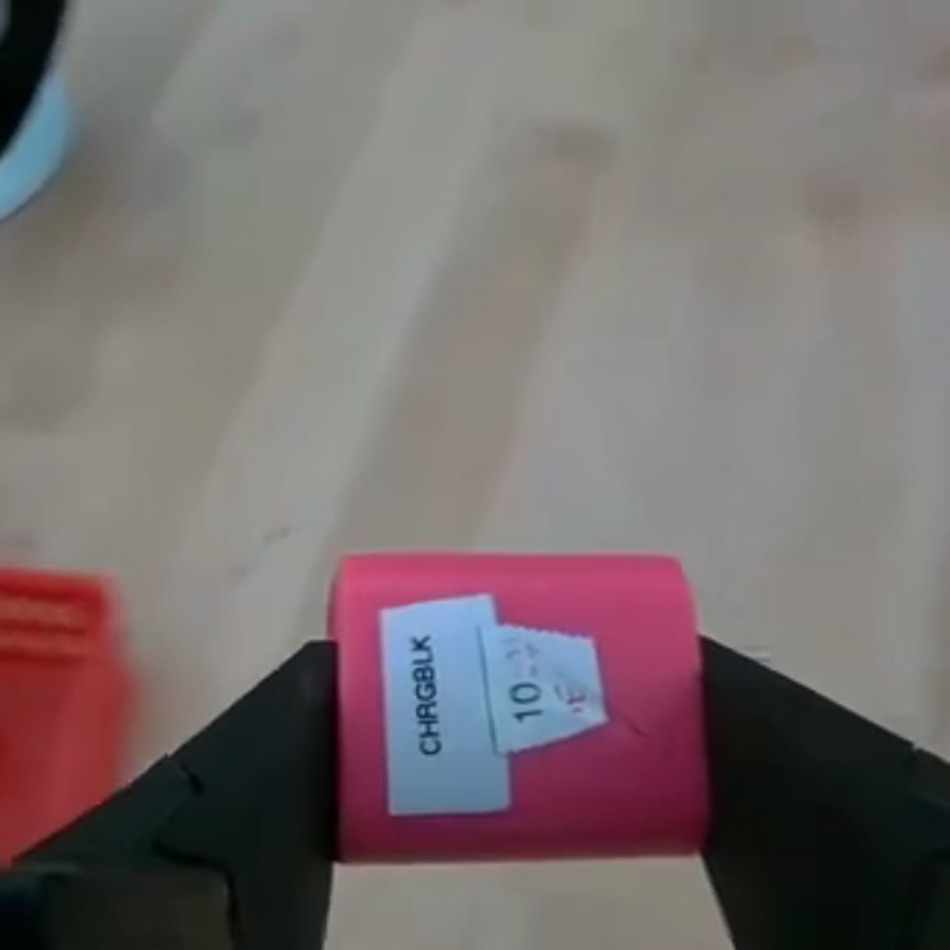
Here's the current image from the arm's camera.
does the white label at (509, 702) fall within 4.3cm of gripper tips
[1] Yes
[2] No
[1] Yes
